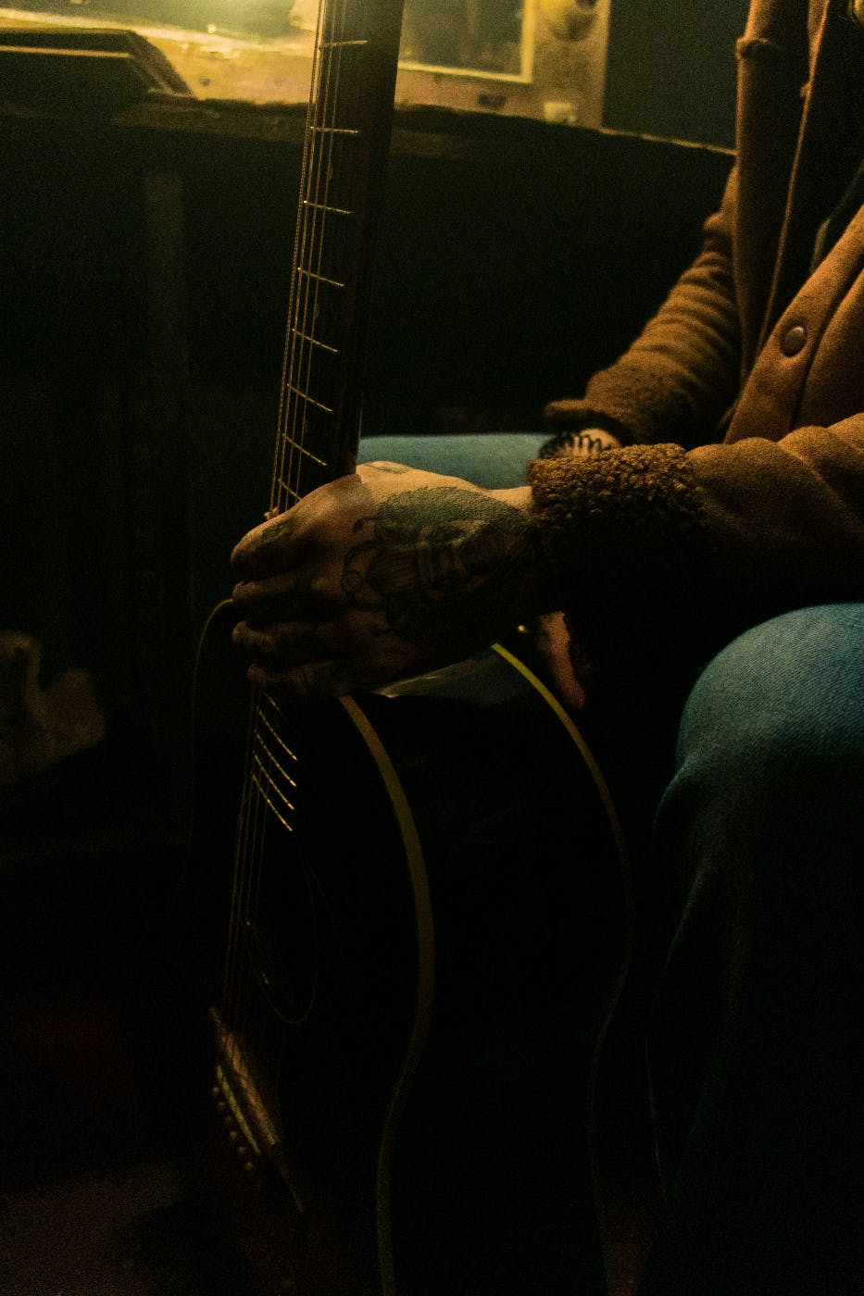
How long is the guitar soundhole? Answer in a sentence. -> It's 102mm long.
